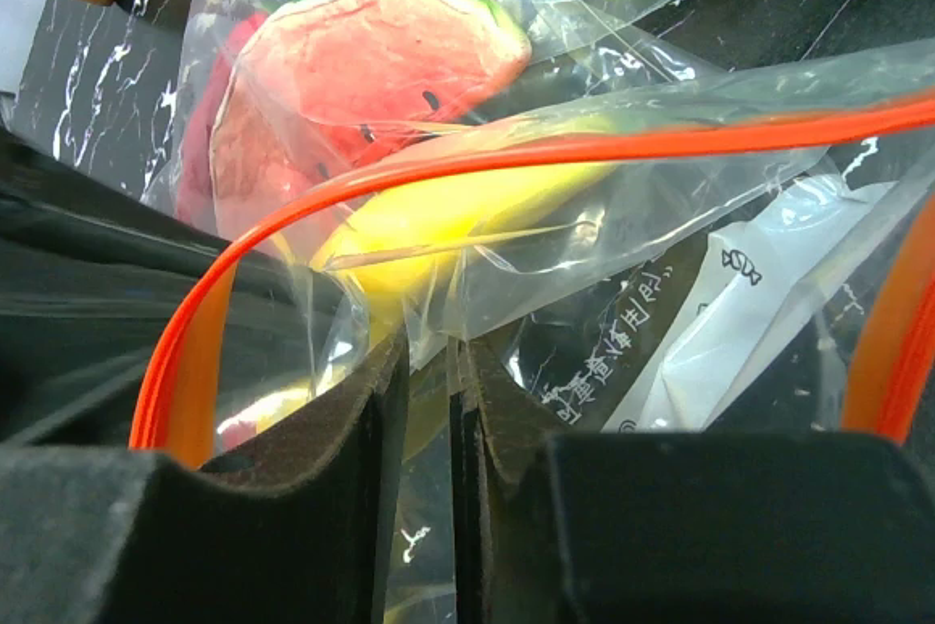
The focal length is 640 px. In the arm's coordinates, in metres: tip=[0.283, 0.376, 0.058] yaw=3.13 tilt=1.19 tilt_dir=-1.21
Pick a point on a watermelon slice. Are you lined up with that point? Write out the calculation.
Watermelon slice: pixel (369, 52)
Going straight down, the gripper lands at: (449, 344)
Error right in the image ≈ -0.019 m
Error up in the image ≈ 0.079 m
Image right, in the arm's axes = (cos(yaw), sin(yaw)) = (cos(3.13), sin(3.13)) = (-1.000, 0.012)
Image up, in the arm's axes = (-sin(yaw), cos(yaw)) = (-0.012, -1.000)
Move = error right · image right + error up · image up = -0.019 · (-1.000, 0.012) + 0.079 · (-0.012, -1.000) = (0.018, -0.079) m
New position = tip + move = (0.283, 0.376) + (0.018, -0.079) = (0.301, 0.297) m
Length of the move = √(0.018² + (-0.079)²) = 0.081 m
Lined up (within 0.02 m)? 0.081 ≥ 0.02, so no
